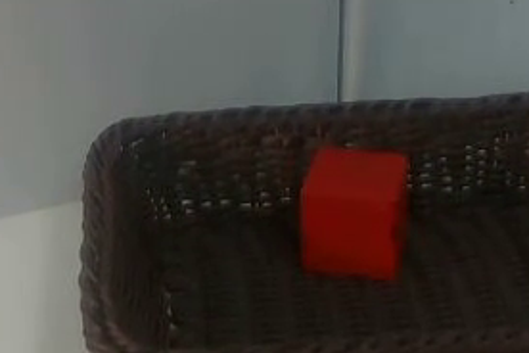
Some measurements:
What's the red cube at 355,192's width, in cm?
I'd estimate 5.3 cm.

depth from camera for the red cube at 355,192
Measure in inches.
Looks like 23.2 in.

